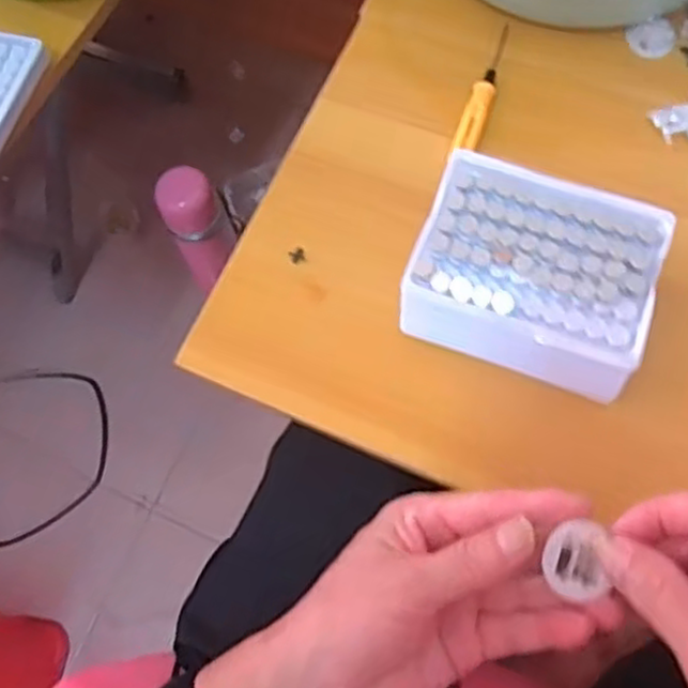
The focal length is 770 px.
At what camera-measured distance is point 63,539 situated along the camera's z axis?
93.0 centimetres

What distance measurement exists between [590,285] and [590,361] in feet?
0.13

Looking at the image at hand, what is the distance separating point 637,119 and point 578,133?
0.133 ft

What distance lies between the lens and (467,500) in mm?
368

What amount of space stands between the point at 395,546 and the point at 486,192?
7.86 inches

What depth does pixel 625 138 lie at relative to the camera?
51.3cm

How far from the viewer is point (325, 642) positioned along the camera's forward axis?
349mm

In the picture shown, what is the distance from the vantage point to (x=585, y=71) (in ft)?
1.72

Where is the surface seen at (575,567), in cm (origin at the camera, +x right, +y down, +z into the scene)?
(10.0, 9.3, 34.9)

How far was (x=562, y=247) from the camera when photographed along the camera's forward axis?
1.378 feet

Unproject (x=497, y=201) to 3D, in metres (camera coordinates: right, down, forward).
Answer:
(0.087, -0.083, 0.432)

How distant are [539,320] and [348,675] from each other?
0.644 feet

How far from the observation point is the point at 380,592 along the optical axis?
35.0 cm

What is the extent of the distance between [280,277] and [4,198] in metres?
0.63

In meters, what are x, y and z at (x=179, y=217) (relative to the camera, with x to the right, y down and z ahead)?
(-0.165, -0.131, 0.762)

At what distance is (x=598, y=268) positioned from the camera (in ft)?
1.36

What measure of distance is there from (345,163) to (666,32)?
0.790ft

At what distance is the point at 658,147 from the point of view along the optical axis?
19.92 inches
